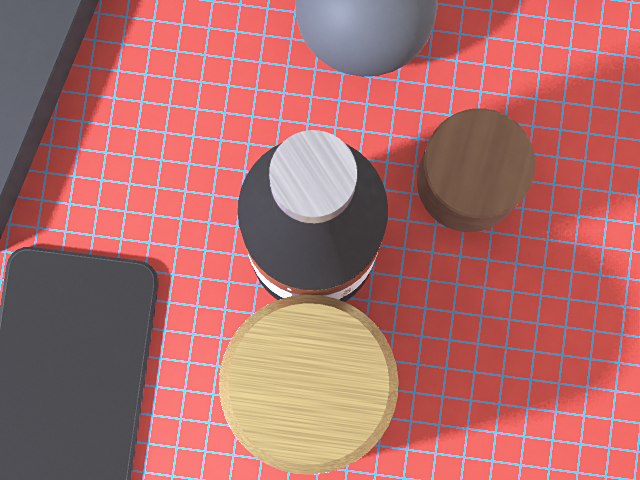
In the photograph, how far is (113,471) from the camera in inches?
30.18

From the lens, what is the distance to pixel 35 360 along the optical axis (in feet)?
2.534

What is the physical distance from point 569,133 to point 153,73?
204 millimetres

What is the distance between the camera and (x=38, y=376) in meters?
0.772

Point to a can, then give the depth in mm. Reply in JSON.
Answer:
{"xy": [308, 384], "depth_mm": 670}

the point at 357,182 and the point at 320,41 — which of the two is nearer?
the point at 357,182

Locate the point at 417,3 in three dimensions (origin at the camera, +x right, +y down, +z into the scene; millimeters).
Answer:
(44, -107, 743)

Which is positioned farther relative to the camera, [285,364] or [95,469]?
[95,469]

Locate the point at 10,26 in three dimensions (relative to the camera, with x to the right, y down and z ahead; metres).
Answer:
(-0.145, -0.100, 0.766)

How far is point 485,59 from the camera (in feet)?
2.621

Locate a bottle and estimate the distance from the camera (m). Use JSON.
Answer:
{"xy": [312, 217], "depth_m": 0.558}

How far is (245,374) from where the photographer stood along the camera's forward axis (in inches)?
26.41

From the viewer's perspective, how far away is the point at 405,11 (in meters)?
0.740

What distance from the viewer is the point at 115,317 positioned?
775 mm

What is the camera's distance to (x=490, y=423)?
778 mm

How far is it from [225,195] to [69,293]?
0.088 meters

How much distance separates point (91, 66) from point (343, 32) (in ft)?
0.443

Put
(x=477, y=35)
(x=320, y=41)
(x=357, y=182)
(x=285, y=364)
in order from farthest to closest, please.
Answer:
(x=477, y=35) > (x=320, y=41) > (x=285, y=364) > (x=357, y=182)

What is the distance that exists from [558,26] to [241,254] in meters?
0.191
